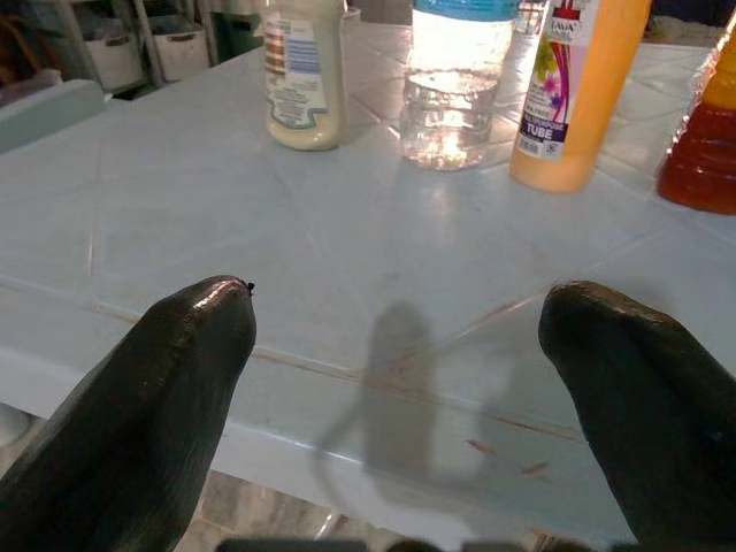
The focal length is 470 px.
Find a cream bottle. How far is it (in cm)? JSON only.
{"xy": [305, 89], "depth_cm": 31.7}
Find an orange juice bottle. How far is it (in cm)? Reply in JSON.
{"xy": [591, 37], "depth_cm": 25.2}
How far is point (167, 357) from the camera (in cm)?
6.7
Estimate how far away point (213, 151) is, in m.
0.34
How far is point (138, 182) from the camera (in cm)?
30.4
